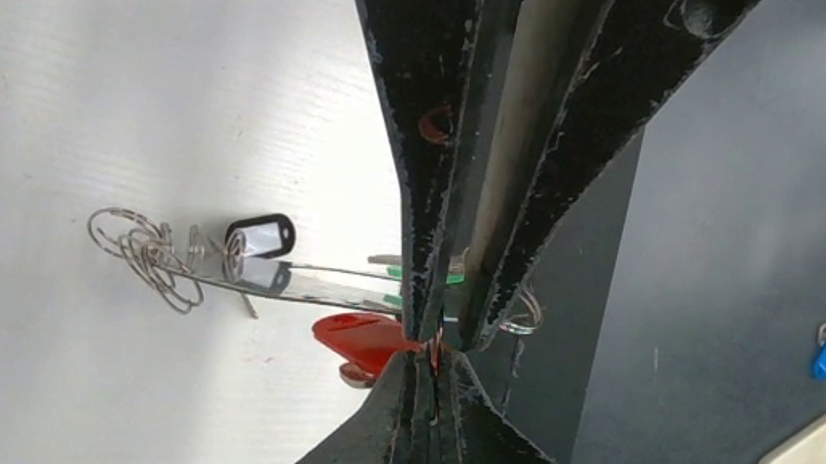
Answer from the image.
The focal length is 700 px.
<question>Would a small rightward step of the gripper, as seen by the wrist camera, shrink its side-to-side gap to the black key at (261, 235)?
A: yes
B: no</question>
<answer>B</answer>
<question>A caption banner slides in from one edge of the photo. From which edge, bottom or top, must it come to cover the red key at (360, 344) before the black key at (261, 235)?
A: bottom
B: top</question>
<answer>A</answer>
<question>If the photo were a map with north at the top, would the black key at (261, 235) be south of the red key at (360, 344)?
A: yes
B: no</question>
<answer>B</answer>
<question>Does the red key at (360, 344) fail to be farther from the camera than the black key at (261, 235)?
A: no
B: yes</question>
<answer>B</answer>
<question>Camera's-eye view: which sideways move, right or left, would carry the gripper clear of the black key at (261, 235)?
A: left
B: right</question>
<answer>B</answer>
